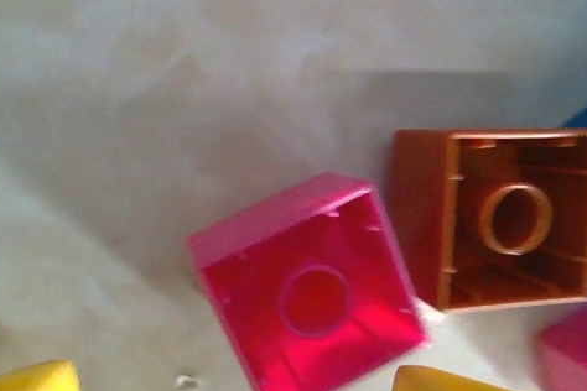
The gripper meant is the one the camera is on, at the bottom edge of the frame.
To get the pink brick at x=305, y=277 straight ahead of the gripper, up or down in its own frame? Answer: up
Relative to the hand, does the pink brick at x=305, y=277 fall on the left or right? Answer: right
